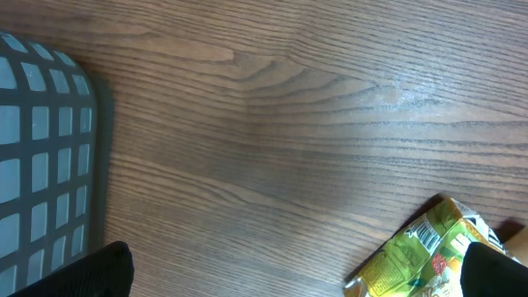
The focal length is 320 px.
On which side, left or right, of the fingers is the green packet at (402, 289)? Hmm, right.
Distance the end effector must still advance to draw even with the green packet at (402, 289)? Something like 109 millimeters.
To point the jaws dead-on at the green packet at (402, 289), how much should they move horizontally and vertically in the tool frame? Go 92 millimeters to the right and 144 millimeters down.
